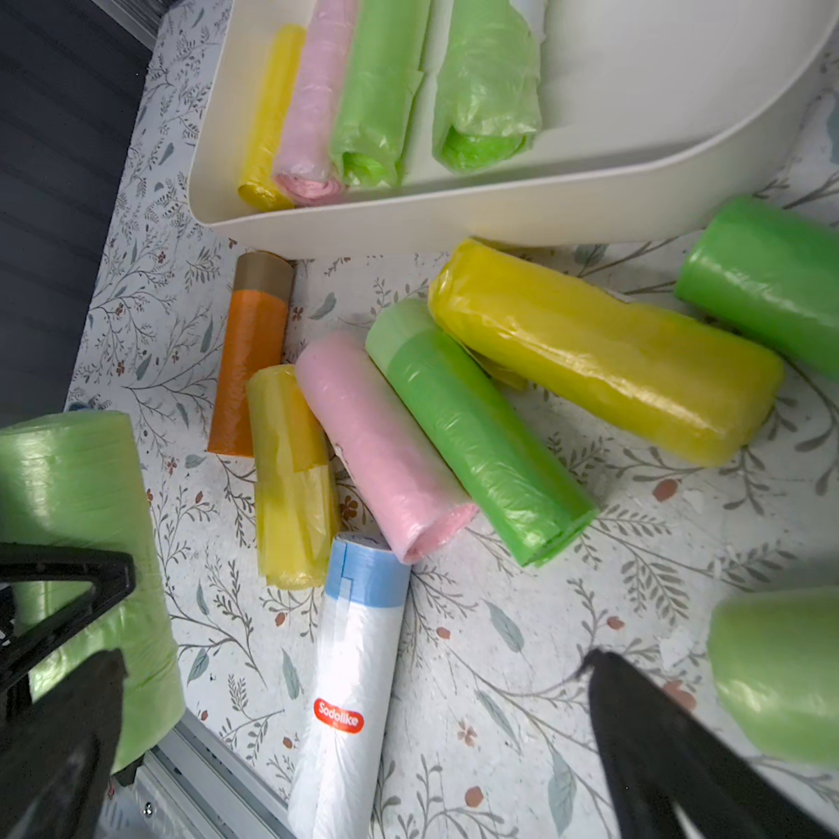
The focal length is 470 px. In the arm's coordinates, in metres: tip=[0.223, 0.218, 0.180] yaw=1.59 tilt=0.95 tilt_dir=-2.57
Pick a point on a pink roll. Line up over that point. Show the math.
Pink roll: at (410, 491)
Going straight down, the gripper lands at: (574, 617)
Error right in the picture ≈ -0.059 m
Error up in the picture ≈ 0.055 m
Picture right, in the arm's axes = (cos(yaw), sin(yaw)) = (cos(1.59), sin(1.59)) = (-0.019, 1.000)
Picture up, in the arm's axes = (-sin(yaw), cos(yaw)) = (-1.000, -0.019)
Move = error right × picture right + error up × picture up = -0.059 × (-0.019, 1.000) + 0.055 × (-1.000, -0.019) = (-0.054, -0.060) m
Goal = tip + move = (0.223, 0.218) + (-0.054, -0.060) = (0.169, 0.158) m
Distance to move = √((-0.054)² + (-0.060)²) = 0.081 m
Lined up to begin with (within 0.02 m)? 0.081 ≥ 0.02, so no
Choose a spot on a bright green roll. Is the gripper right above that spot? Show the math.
Bright green roll: at (536, 505)
Going straight down, the gripper lands at: (574, 617)
Error right in the picture ≈ 0.001 m
Error up in the picture ≈ 0.045 m
Picture right, in the arm's axes = (cos(yaw), sin(yaw)) = (cos(1.59), sin(1.59)) = (-0.019, 1.000)
Picture up, in the arm's axes = (-sin(yaw), cos(yaw)) = (-1.000, -0.019)
Move = error right × picture right + error up × picture up = 0.001 × (-0.019, 1.000) + 0.045 × (-1.000, -0.019) = (-0.045, 0.000) m
Goal = tip + move = (0.223, 0.218) + (-0.045, 0.000) = (0.178, 0.218) m
Distance to move = √((-0.045)² + 0.000²) = 0.045 m
Lined up (within 0.02 m)? 0.045 ≥ 0.02, so no
